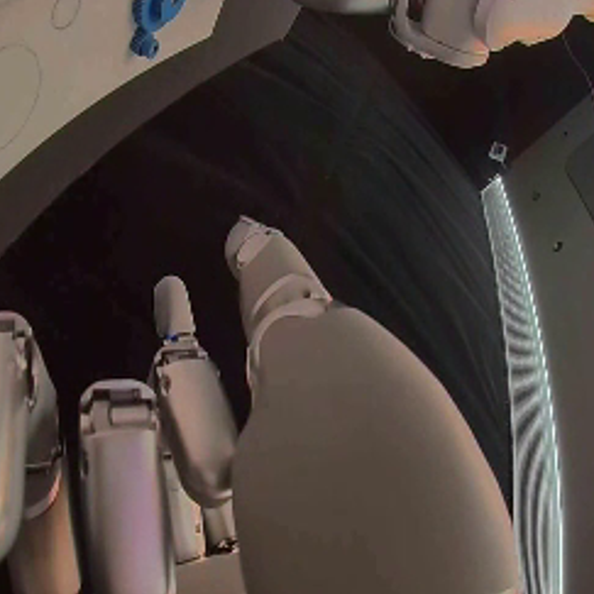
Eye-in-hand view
what depth is the surface at <155, 28> at
In centimeters, please.
Roughly 24.1 cm from the viewpoint.
What is the distance between the camera and the surface at <3, 233>, in centimeters?
Approximately 21.4 cm.
Checking: how far is the surface at <45, 59> from the surface at <248, 42>, in centimeters?
Approximately 47.4 cm.
Estimate the true distance between the surface at <69, 152> and the surface at <211, 33>. In centimeters, please.
Somewhere around 23.6 cm.
distance camera the surface at <211, 33>
In centimeters, please.
It's 38.7 cm away.
So how far is the surface at <25, 204> from the surface at <3, 233>, in centimeters?
It comes to 2.9 cm.
Say which is nearer to the lens: the surface at <25, 204> or the surface at <45, 59>.
The surface at <45, 59> is closer.
Which has the larger distance to the camera, the surface at <248, 42> or the surface at <69, 152>?
The farther one is the surface at <248, 42>.
